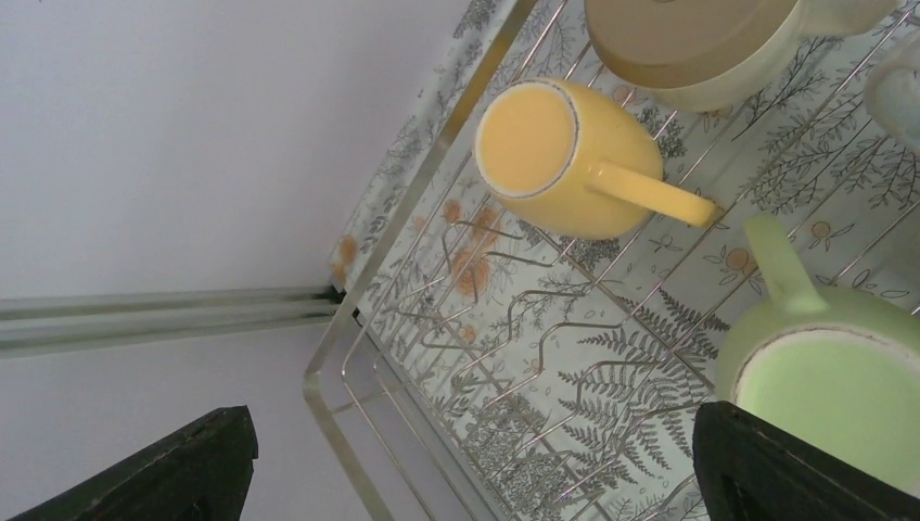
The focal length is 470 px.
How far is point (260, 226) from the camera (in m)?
0.424
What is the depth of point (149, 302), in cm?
39.1
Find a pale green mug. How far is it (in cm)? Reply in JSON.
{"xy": [835, 369], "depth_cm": 14.7}
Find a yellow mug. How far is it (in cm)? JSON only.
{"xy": [564, 152], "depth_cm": 20.4}
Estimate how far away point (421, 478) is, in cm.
41.2
